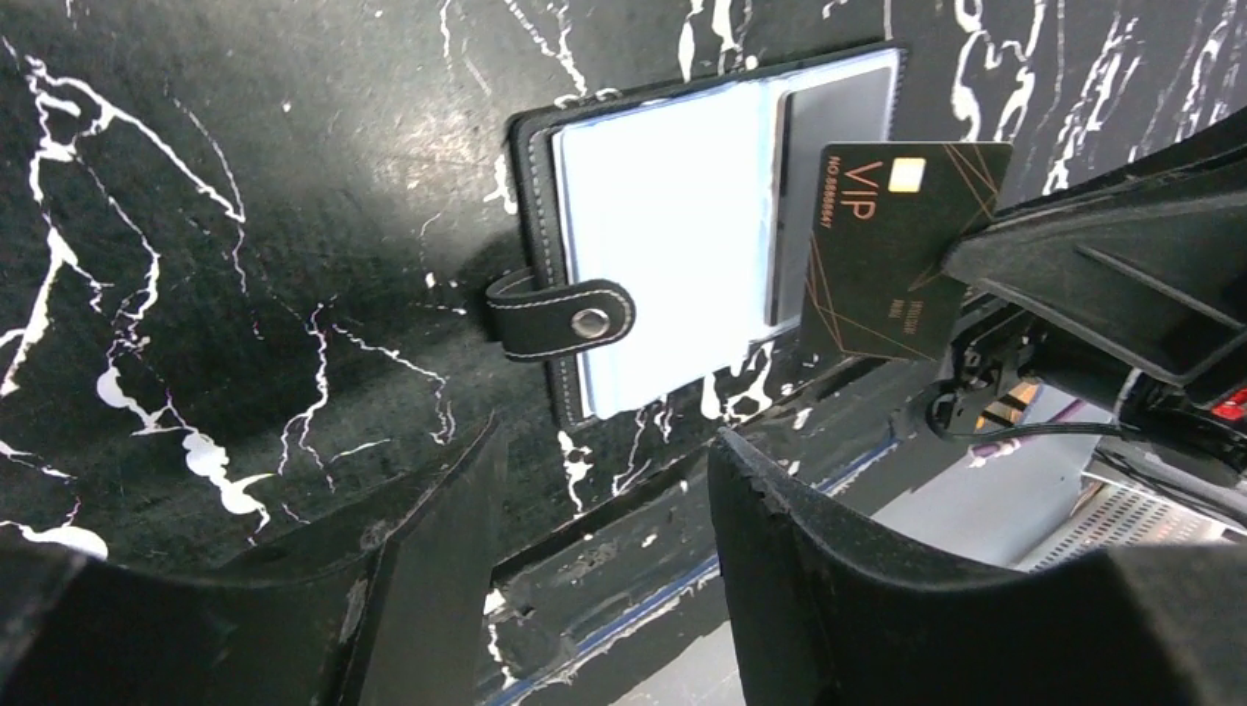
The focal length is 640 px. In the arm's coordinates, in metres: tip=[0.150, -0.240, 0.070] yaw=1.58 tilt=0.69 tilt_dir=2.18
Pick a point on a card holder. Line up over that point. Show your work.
Card holder: at (561, 316)
Spot straight below the gripper: (518, 361)
Error right in the image ~ 0.008 m
Error up in the image ~ 0.016 m
Image right, in the arm's axes = (cos(yaw), sin(yaw)) = (cos(1.58), sin(1.58)) = (-0.009, 1.000)
Image up, in the arm's axes = (-sin(yaw), cos(yaw)) = (-1.000, -0.009)
Move = error right * image right + error up * image up = 0.008 * (-0.009, 1.000) + 0.016 * (-1.000, -0.009) = (-0.016, 0.008) m
New position = tip + move = (0.150, -0.240) + (-0.016, 0.008) = (0.134, -0.232) m
Length of the move = sqrt((-0.016)**2 + 0.008**2) = 0.018 m
Lined up before the move (within 0.02 m)? 0.018 < 0.02, so yes
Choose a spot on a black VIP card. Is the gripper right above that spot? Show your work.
Black VIP card: at (906, 191)
Spot straight below the gripper: (518, 361)
Error right in the image ~ 0.119 m
Error up in the image ~ 0.038 m
Image right, in the arm's axes = (cos(yaw), sin(yaw)) = (cos(1.58), sin(1.58)) = (-0.009, 1.000)
Image up, in the arm's axes = (-sin(yaw), cos(yaw)) = (-1.000, -0.009)
Move = error right * image right + error up * image up = 0.119 * (-0.009, 1.000) + 0.038 * (-1.000, -0.009) = (-0.039, 0.119) m
New position = tip + move = (0.150, -0.240) + (-0.039, 0.119) = (0.111, -0.121) m
Length of the move = sqrt((-0.039)**2 + 0.119**2) = 0.125 m
Lined up (within 0.02 m)? 0.125 >= 0.02, so no
